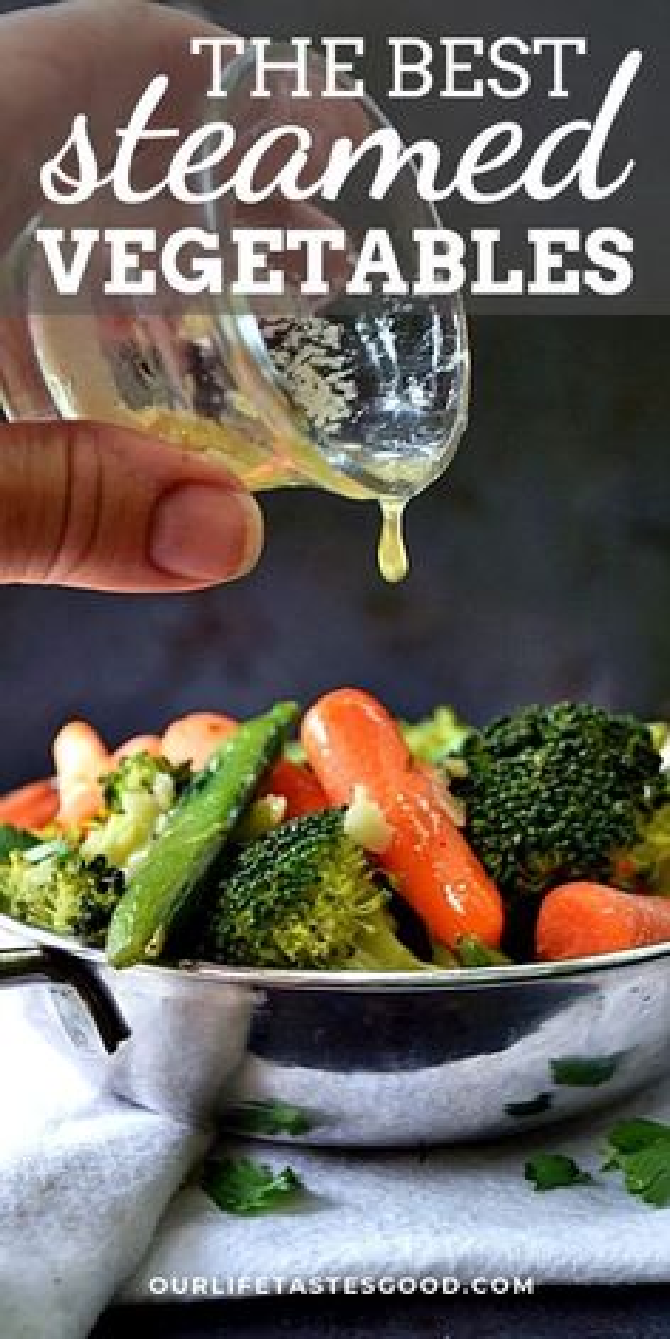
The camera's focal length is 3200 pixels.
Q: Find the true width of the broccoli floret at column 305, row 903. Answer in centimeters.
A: 4.0 cm
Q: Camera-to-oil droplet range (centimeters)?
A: 59.9 cm
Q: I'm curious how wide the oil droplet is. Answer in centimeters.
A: 0.4 cm
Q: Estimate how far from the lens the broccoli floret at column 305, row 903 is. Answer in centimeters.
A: 59.5 cm
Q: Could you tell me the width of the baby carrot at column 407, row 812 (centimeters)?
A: 1.7 cm
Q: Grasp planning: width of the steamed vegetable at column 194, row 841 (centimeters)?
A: 1.2 cm
